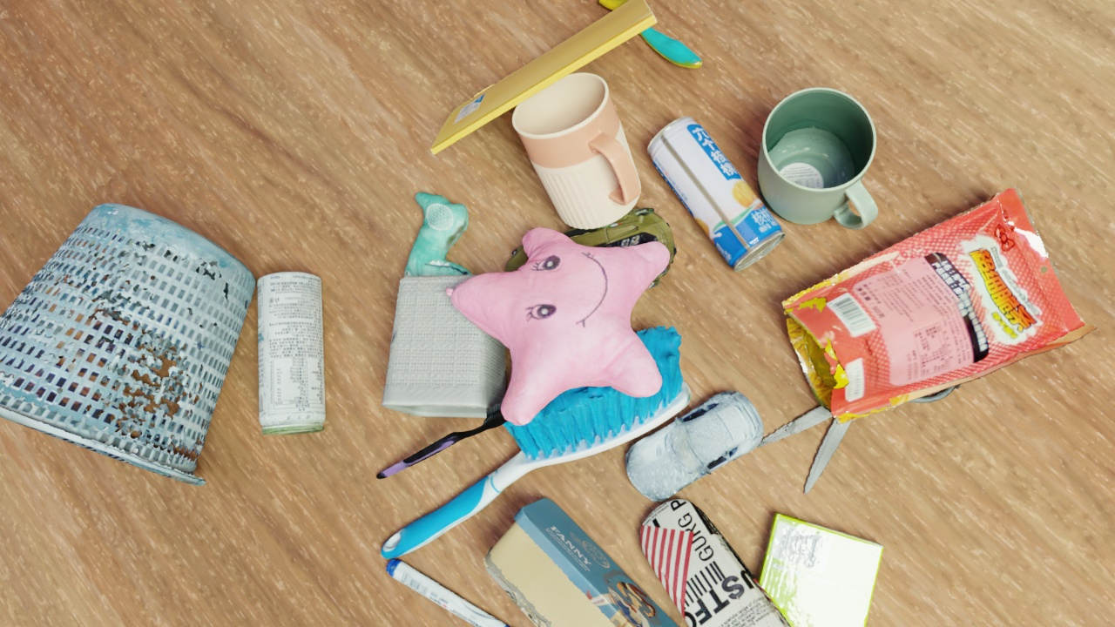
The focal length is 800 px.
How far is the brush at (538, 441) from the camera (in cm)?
67.5
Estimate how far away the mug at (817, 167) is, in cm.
64.7
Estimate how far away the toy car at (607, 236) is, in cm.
71.0
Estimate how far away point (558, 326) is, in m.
0.590
